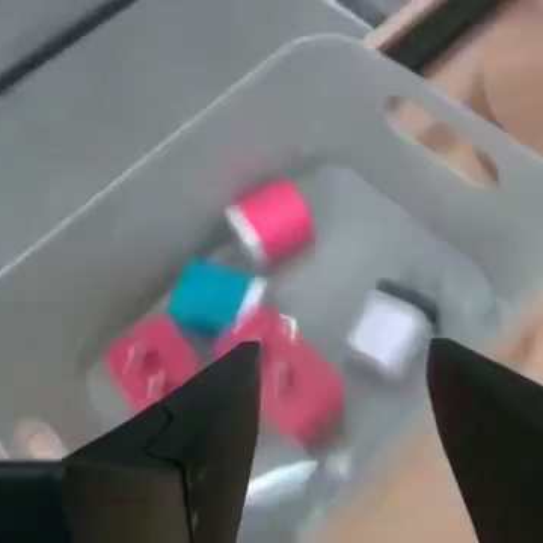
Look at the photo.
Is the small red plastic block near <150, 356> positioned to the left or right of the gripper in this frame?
Relative to my fingers, the small red plastic block near <150, 356> is on my left.

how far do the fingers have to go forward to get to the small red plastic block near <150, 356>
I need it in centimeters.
Only counting the approach direction, the small red plastic block near <150, 356> is forward of the fingertip plane by 7.2 cm.

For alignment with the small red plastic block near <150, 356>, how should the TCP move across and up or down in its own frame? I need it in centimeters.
To line the gripper up with the small red plastic block near <150, 356> in its own frame, it should move 7.2 cm left and 4.0 cm down.

